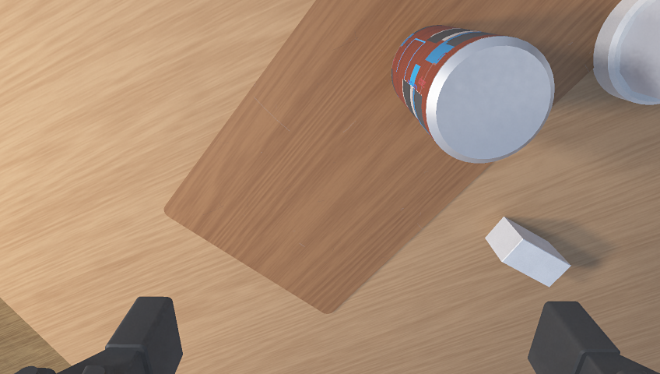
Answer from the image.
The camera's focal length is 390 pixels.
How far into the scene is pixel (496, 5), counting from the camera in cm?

29.0

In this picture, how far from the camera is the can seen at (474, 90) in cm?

19.4

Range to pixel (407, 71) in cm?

25.0

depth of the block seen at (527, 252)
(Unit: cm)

33.8

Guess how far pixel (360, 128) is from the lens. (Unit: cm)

32.8

